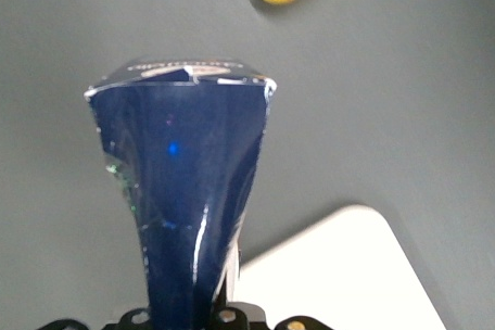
Please report the distance between the lens and the navy package seen at (186, 192). 10.6 centimetres.
Teleop check: in the wrist view, should I jog up or down to line up with the navy package seen at (186, 192), and how far? Up 4.9 centimetres.
